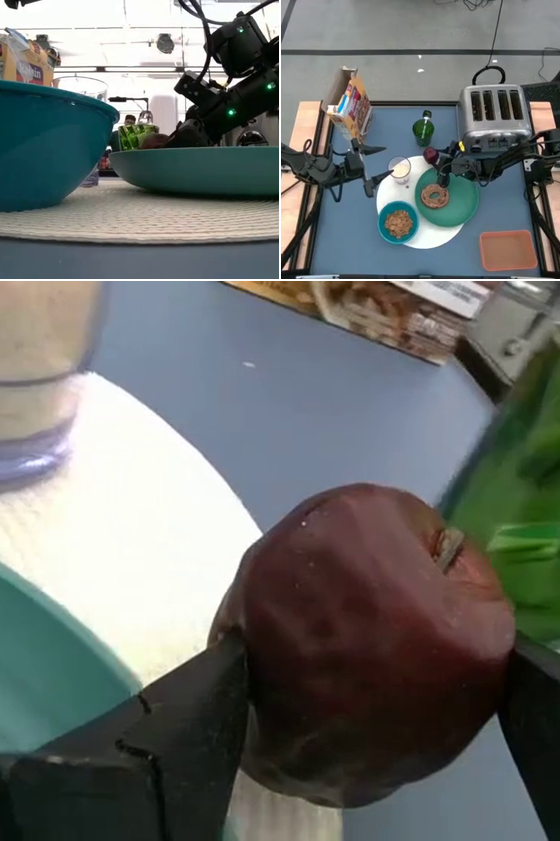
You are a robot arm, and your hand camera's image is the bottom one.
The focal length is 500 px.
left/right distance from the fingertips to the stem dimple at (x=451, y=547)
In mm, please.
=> Right by 17 mm
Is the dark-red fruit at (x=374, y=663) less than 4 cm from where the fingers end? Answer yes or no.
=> Yes
